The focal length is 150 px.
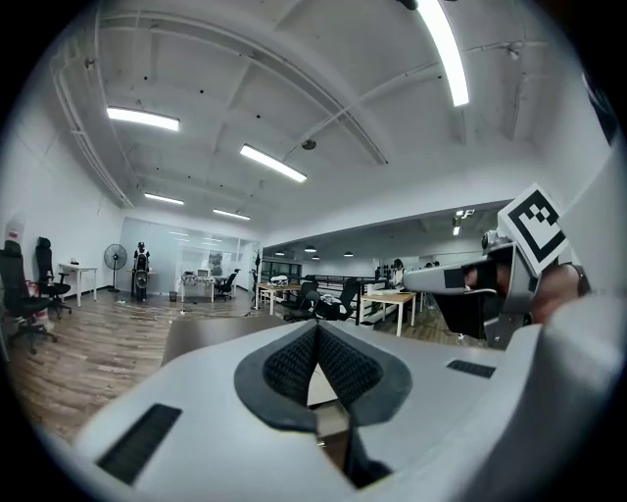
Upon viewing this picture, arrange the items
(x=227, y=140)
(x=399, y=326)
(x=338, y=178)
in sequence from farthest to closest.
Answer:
(x=338, y=178) > (x=227, y=140) > (x=399, y=326)

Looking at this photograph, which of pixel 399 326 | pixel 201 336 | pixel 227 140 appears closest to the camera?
pixel 201 336

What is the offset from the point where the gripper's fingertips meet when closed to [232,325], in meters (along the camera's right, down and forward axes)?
(-0.554, 0.451, 0.751)

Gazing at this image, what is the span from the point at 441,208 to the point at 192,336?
3105mm

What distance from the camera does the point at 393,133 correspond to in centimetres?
195.5

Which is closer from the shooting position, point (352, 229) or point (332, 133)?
point (332, 133)

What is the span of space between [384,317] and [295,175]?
142.66 inches

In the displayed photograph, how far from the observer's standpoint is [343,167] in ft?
10.013

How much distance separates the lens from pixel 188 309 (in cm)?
280.2

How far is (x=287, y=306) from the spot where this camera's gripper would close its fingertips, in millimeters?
3062

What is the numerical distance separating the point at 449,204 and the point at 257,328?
9.403ft

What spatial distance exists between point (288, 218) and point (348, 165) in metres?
2.565

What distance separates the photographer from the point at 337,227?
10.786ft

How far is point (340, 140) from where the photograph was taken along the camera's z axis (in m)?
2.331

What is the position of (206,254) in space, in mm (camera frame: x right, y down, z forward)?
(-3775, 150, 4527)

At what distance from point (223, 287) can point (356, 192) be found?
188.65 inches

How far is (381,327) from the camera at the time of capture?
2795mm

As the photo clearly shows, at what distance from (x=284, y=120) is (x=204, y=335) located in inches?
117.60

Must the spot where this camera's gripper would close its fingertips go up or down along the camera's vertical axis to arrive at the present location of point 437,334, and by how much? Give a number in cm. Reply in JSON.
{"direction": "down", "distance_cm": 153.3}

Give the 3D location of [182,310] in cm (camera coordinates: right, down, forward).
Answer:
(-305.0, 140.3, 263.1)

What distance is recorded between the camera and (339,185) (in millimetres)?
3341

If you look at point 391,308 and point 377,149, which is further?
point 391,308

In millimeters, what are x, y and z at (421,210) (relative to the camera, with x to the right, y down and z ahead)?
(1762, -652, 2062)

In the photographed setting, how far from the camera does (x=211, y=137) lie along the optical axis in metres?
2.179

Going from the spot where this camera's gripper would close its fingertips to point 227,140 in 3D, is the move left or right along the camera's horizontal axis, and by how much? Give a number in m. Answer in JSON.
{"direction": "left", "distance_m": 1.744}

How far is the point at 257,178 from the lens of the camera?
146.97 inches

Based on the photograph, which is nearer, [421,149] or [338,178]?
[421,149]
